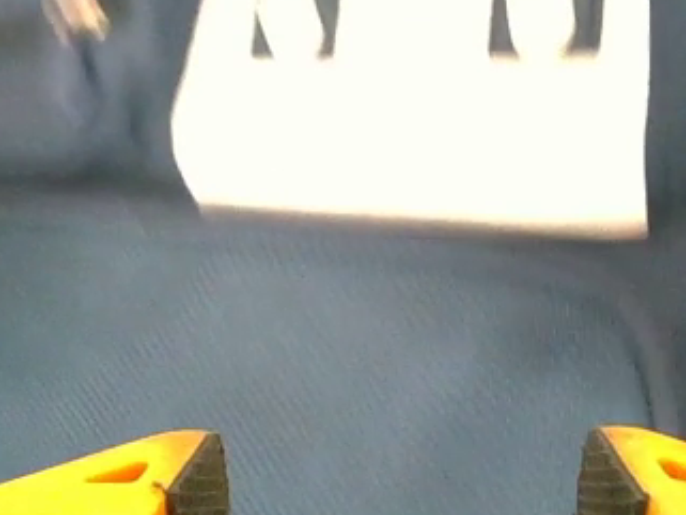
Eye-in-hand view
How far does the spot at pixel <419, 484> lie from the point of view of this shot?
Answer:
7 in from the camera.
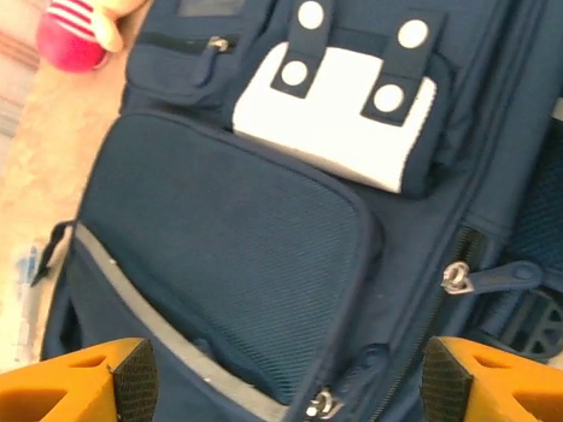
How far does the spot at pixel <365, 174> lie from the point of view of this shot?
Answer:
9 in from the camera.
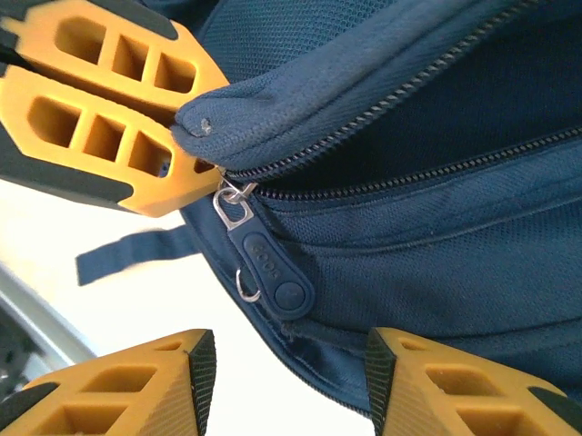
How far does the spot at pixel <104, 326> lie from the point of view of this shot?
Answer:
11 in from the camera.
